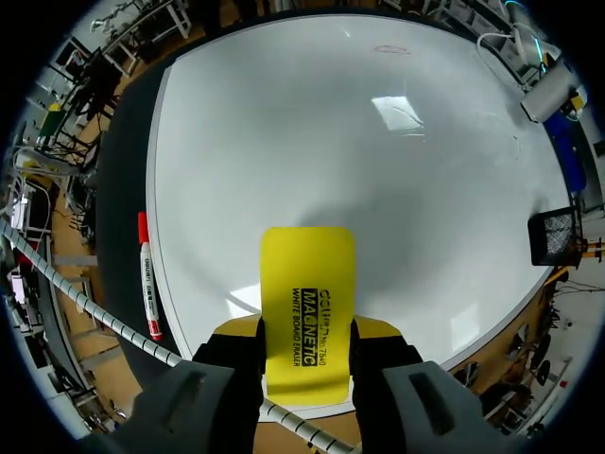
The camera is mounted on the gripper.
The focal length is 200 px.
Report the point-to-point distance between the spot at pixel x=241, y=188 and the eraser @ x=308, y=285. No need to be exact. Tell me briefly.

Close to 116 millimetres.

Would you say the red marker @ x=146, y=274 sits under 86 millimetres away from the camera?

no

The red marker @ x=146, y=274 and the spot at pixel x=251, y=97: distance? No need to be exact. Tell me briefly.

233 millimetres

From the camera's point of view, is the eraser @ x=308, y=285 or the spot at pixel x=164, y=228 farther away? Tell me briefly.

It's the spot at pixel x=164, y=228.

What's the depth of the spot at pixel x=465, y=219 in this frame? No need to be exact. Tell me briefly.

I'd say 161 millimetres.

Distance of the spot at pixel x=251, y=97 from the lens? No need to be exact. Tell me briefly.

Roughly 184 millimetres.

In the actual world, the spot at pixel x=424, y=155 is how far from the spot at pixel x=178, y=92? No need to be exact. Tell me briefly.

Approximately 340 millimetres.

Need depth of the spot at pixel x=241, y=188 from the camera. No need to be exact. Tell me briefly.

Roughly 173 millimetres.

